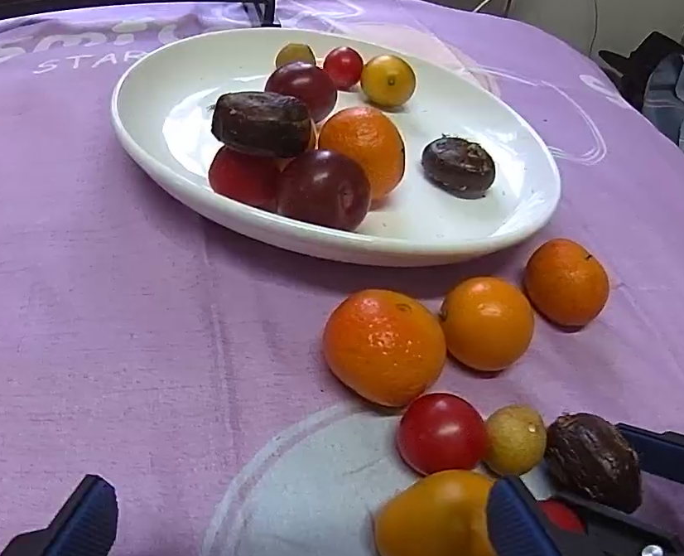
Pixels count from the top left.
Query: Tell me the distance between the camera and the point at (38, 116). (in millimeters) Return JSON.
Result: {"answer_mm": 268}
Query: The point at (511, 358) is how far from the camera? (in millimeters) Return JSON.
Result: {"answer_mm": 193}
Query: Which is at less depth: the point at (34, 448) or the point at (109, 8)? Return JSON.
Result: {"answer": "point at (34, 448)"}
